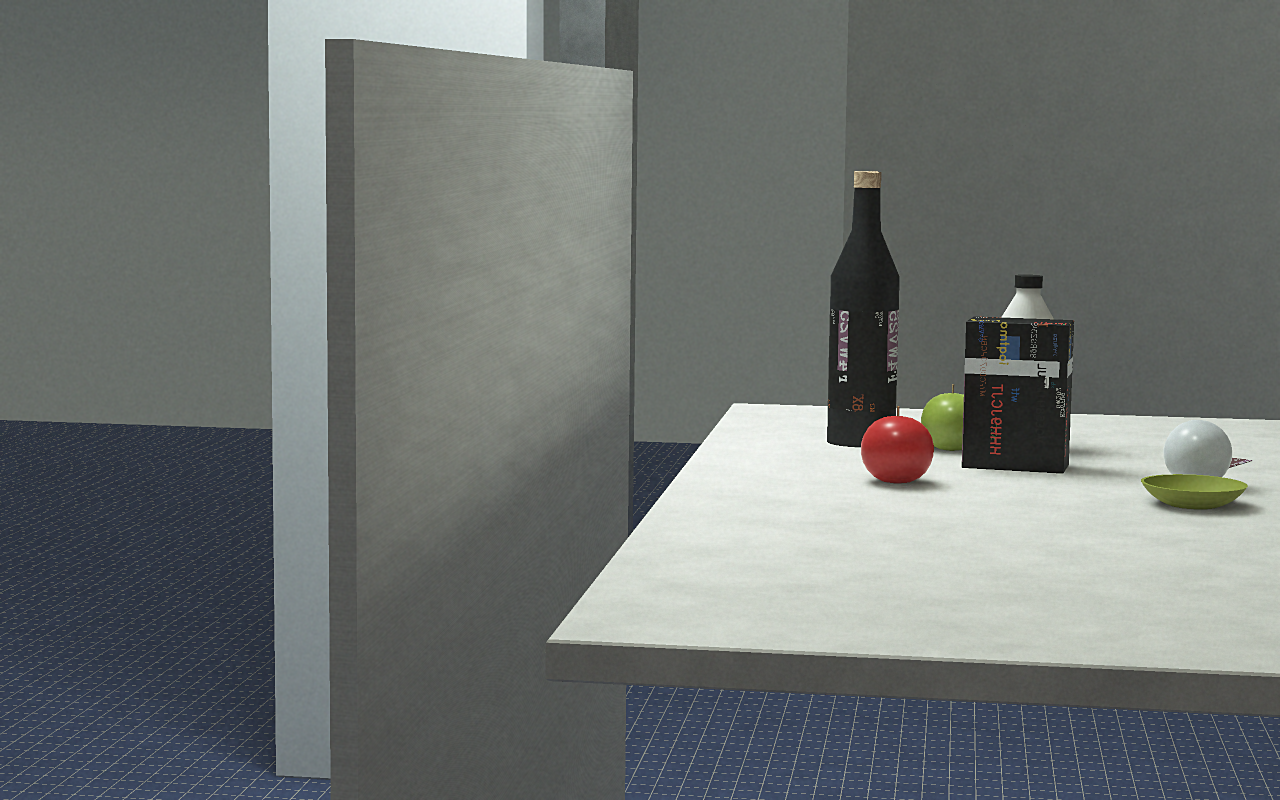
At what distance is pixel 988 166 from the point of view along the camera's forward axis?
6518 mm

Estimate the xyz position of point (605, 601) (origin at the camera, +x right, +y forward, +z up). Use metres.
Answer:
(-0.026, 1.658, -0.152)

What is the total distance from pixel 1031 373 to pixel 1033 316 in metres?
0.137

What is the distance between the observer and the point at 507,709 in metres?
2.085

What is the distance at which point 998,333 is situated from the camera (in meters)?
2.265

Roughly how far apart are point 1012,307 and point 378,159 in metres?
1.022

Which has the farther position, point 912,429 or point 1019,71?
point 1019,71

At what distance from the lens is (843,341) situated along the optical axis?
241.7 centimetres

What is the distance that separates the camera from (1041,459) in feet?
7.443

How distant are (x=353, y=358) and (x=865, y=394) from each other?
3.280ft

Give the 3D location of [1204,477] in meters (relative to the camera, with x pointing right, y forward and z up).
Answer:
(0.547, 2.131, -0.075)

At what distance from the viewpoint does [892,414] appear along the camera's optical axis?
2436mm

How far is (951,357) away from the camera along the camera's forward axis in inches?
265.47

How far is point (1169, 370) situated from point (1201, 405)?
0.504 ft

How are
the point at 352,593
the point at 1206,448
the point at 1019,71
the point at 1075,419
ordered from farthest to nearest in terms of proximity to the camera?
the point at 1019,71 > the point at 1075,419 > the point at 1206,448 > the point at 352,593

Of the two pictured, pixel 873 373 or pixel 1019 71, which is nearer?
pixel 873 373

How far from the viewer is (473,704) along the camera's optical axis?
1934mm

